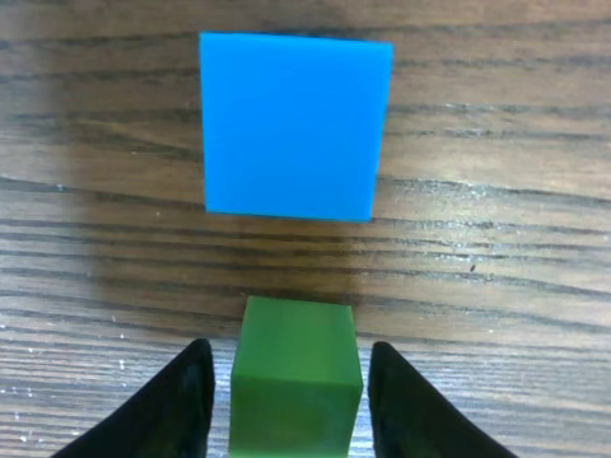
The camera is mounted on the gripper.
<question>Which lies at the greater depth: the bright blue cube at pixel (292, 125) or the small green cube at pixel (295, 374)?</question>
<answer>the small green cube</answer>
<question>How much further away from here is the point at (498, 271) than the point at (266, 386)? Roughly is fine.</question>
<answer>20 mm</answer>
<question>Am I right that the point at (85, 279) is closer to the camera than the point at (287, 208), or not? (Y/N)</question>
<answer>N</answer>
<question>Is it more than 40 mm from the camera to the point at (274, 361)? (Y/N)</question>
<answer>Y</answer>
